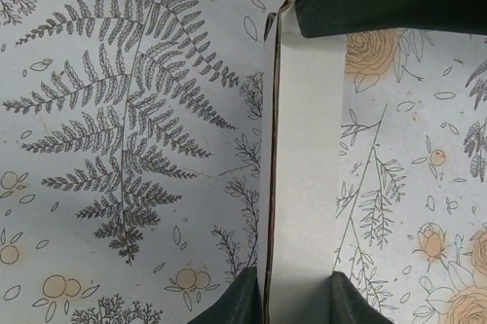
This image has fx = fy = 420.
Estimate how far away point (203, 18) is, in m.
0.204
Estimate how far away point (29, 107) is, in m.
0.190
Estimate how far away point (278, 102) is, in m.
0.134
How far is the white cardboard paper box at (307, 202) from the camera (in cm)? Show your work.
Real size: about 2.4 cm
Endpoints: (260, 201), (334, 204)
Size in the image = sqrt((334 - 260)^2 + (204 - 201)^2) = 74 px
Distance from the camera = focal length * real size / size in the image = 420 * 2.4 / 74 = 13.6 cm
